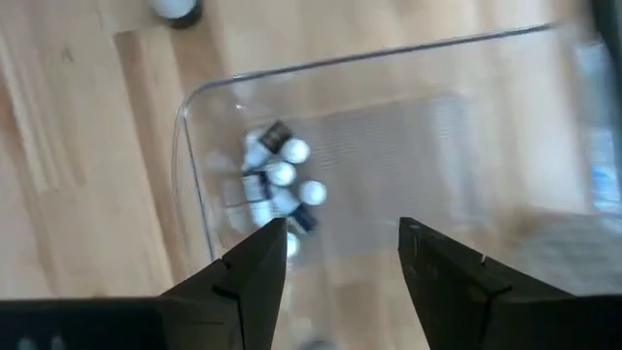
Lining up the fingers on the bottle located at (182, 19) means moving them 12 cm left and 8 cm up.
The white cap located at (312, 194) is located 13 cm from the end effector's fingertips.
For the fingertips to be even with the bottle located at (182, 19), the arm must advance 19 cm.
